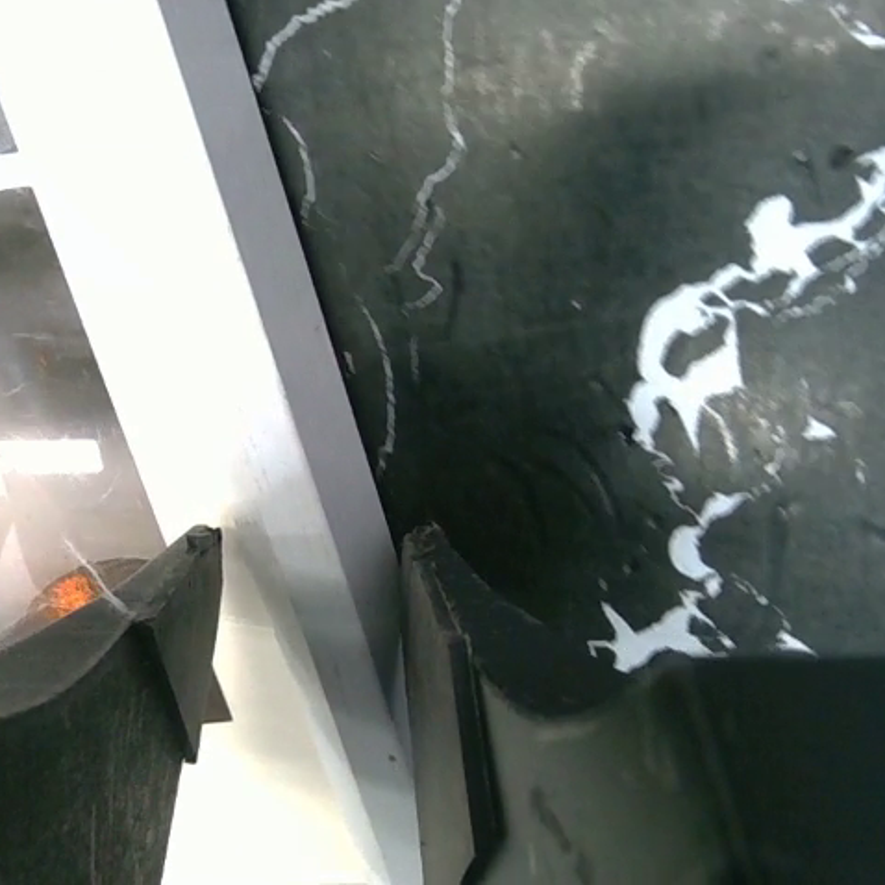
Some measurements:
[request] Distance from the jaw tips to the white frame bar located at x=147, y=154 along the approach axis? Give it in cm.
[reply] 3.8 cm forward.
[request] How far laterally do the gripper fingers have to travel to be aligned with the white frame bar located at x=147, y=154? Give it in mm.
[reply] Maybe 24 mm left.
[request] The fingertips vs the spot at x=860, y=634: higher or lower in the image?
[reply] The fingertips are higher in the image.
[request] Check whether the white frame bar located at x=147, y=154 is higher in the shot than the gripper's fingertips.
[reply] Yes.
